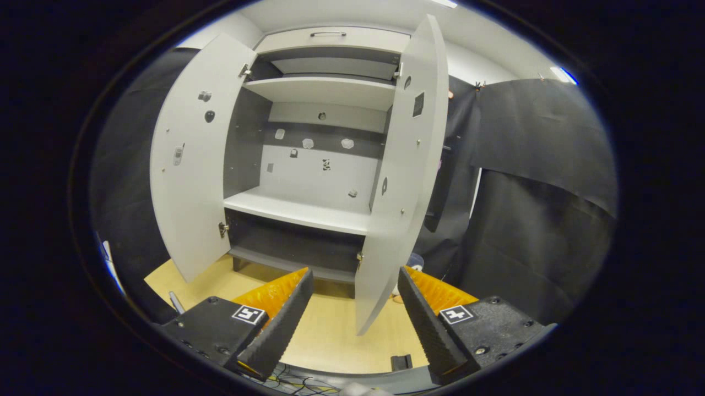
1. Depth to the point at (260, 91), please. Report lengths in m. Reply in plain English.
From where the picture was taken, the point at (260, 91) is about 0.435m away.
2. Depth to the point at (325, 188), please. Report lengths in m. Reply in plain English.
From where the picture was taken, the point at (325, 188) is about 0.705m away.
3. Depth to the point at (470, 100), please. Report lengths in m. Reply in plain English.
From where the picture was taken, the point at (470, 100) is about 0.764m away.
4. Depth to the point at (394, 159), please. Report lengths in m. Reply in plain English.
From where the picture was taken, the point at (394, 159) is about 0.330m away.
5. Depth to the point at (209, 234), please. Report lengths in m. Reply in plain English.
From where the picture was taken, the point at (209, 234) is about 0.400m away.
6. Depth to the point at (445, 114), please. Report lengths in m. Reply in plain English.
From where the picture was taken, the point at (445, 114) is about 0.157m away.
